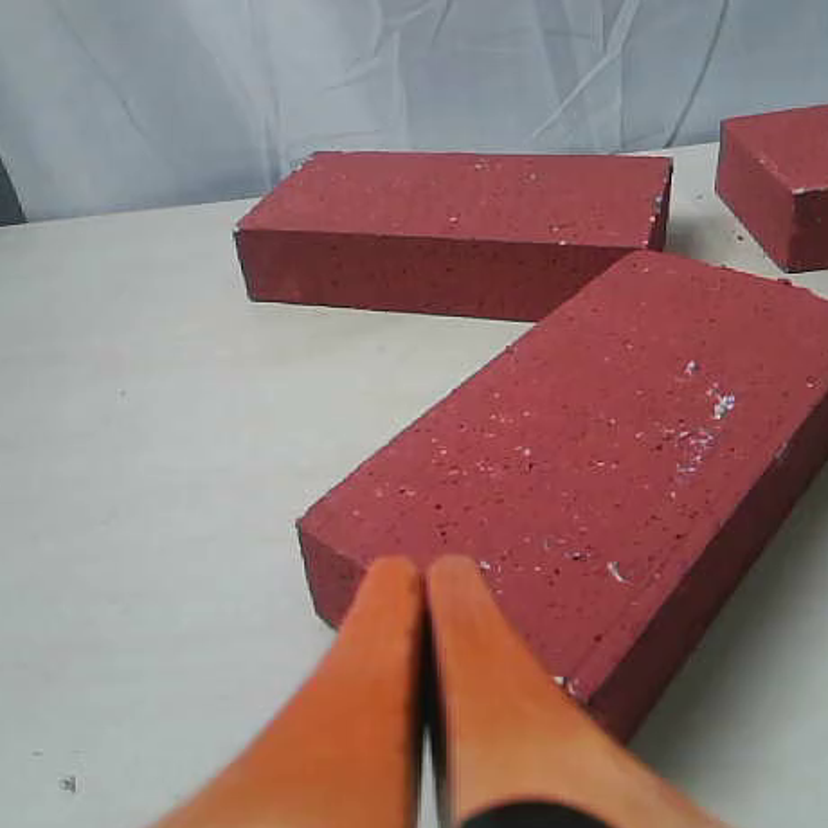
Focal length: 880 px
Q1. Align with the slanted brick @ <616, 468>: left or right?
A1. right

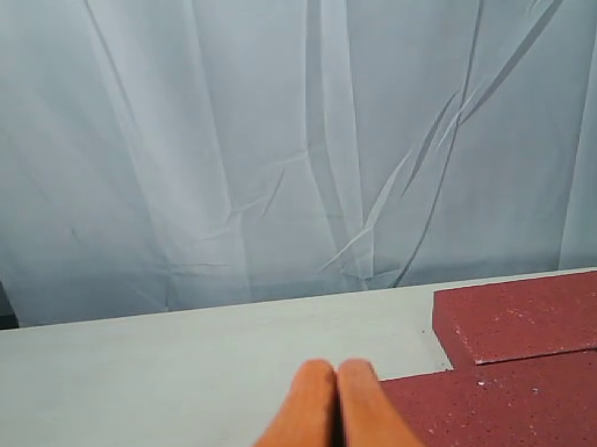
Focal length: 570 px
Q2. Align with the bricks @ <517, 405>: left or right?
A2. right

